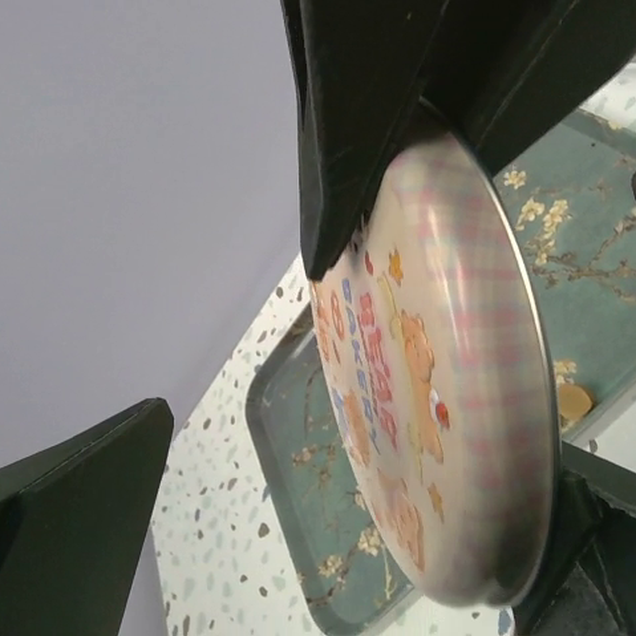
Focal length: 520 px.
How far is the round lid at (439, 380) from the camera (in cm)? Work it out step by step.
Physical span ≈ 8.6 cm
Endpoints: (387, 171), (496, 605)
Apparent span = sqrt((496 - 387)^2 + (605 - 171)^2) = 447 px
Depth = focal length * physical span / apparent span = 520 * 8.6 / 447 = 10.0 cm
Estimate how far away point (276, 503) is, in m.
0.519
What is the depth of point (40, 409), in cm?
68.3
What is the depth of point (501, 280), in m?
0.084
